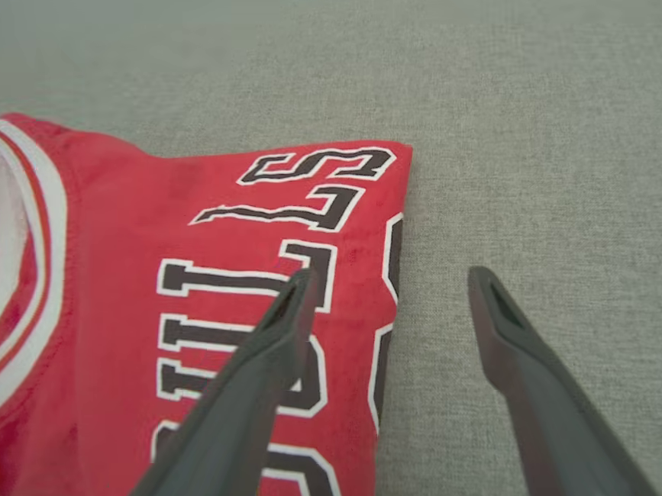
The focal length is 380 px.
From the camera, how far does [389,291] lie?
141 millimetres

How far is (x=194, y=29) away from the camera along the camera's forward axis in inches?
12.85

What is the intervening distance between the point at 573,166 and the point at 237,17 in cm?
29.4

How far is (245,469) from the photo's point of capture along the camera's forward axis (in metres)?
0.067

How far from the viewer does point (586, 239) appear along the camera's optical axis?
155mm

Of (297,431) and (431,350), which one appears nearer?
(297,431)

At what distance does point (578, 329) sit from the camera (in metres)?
0.140

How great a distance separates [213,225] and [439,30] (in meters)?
0.214

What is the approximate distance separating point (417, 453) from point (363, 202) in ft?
0.324

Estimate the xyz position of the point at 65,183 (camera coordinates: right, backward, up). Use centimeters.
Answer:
(-11.9, -18.2, 2.9)

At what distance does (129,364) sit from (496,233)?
0.512 ft

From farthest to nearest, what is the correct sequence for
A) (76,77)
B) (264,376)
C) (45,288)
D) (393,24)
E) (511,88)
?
(76,77), (393,24), (511,88), (45,288), (264,376)

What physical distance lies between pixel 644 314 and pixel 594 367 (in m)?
0.032

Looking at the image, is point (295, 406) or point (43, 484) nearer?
point (295, 406)

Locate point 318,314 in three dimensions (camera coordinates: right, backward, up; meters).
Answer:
(-0.004, -0.129, -0.023)

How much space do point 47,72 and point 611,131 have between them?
0.431m

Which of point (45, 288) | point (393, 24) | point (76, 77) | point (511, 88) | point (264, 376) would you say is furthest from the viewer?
point (76, 77)

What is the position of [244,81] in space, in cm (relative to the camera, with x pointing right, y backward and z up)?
(-5.9, -26.6, 11.5)

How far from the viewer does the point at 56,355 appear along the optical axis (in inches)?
6.34

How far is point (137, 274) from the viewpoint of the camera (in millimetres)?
148

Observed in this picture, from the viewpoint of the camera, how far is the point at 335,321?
5.08 inches

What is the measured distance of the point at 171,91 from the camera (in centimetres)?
27.8

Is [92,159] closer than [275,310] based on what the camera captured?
No
